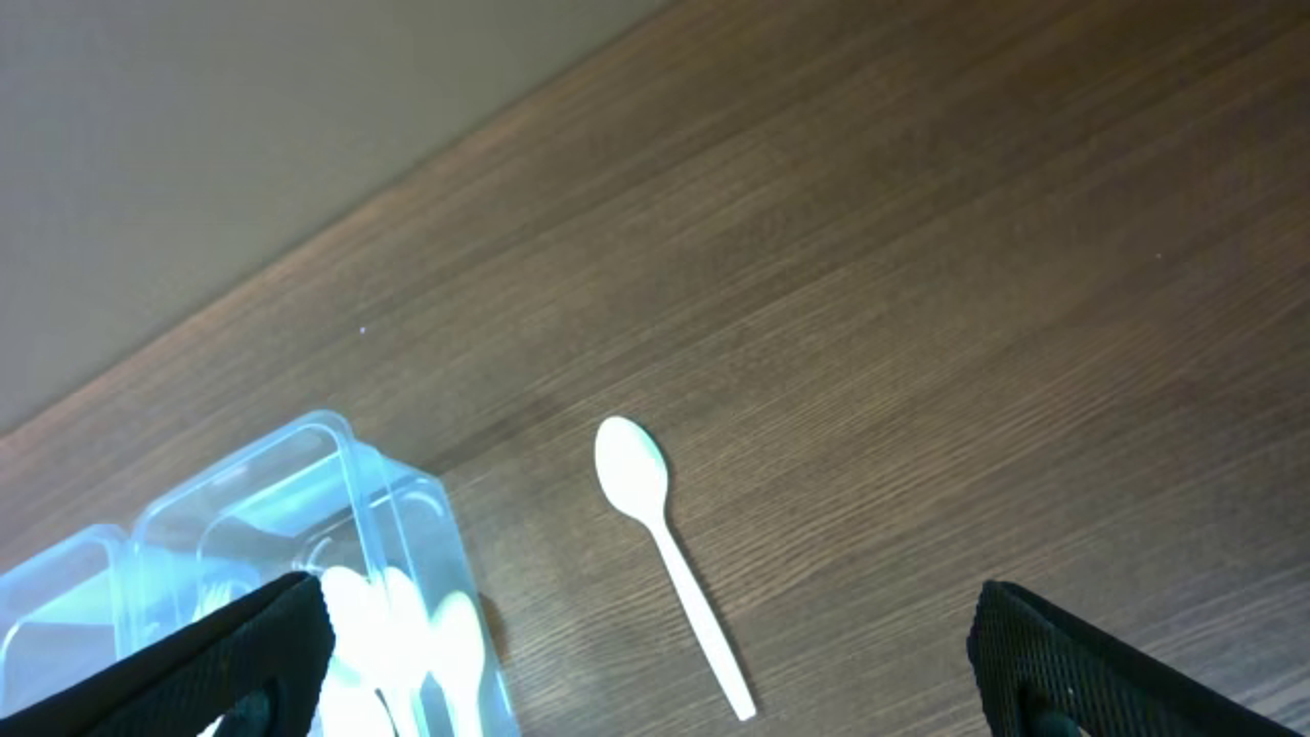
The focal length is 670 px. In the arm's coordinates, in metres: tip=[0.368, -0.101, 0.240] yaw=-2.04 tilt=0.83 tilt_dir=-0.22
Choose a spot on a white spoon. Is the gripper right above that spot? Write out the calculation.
White spoon: pixel (457, 627)
Where the gripper would land: (783, 620)
Offset right in the image ≈ -0.173 m
Offset up in the image ≈ -0.005 m
Image right, in the arm's axes = (cos(yaw), sin(yaw)) = (cos(-2.04), sin(-2.04)) = (-0.452, -0.892)
Image up, in the arm's axes = (-sin(yaw), cos(yaw)) = (0.892, -0.452)
Move = offset right × image right + offset up × image up = -0.173 × (-0.452, -0.892) + (-0.005) × (0.892, -0.452) = (0.074, 0.157) m
New position = tip + move = (0.368, -0.101) + (0.074, 0.157) = (0.442, 0.056) m
Length of the move = √(0.074² + 0.157²) = 0.174 m
Lined up (within 0.02 m)? 0.174 ≥ 0.02, so no
